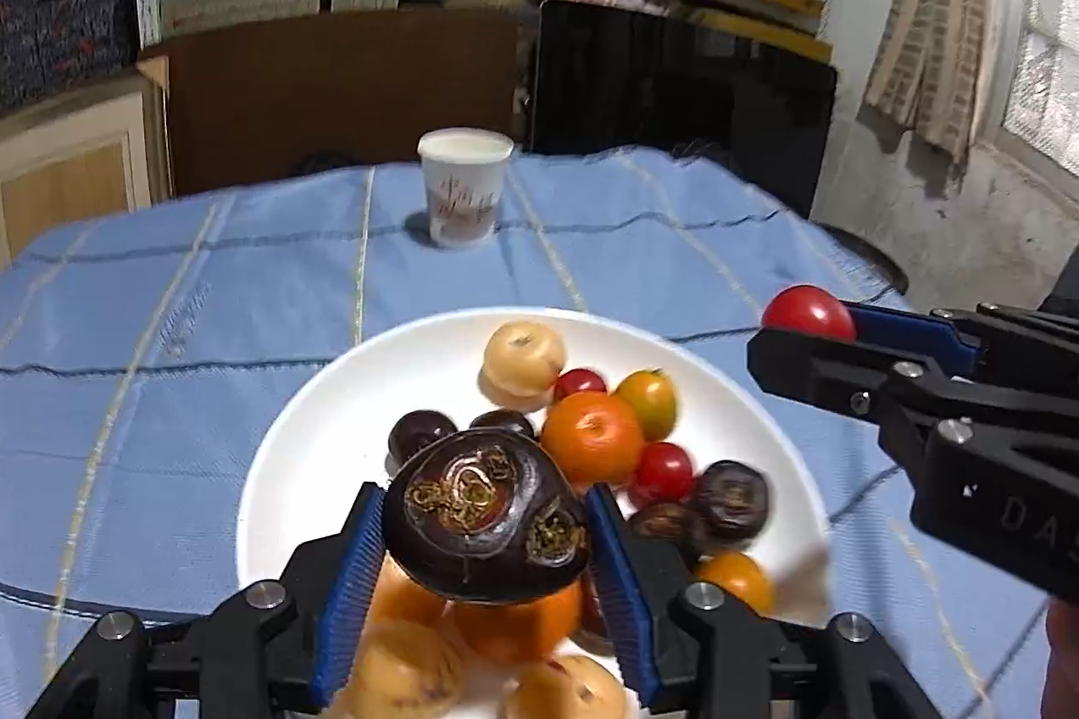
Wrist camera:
Depth comparison of the paper cup and the red tomato at pixel (803, 309): the farther is the paper cup.
The dark fruit at pixel (483, 519) measures 4.4 cm across.
Looking at the white oval plate and the dark fruit at pixel (483, 519), the one further back is the white oval plate.
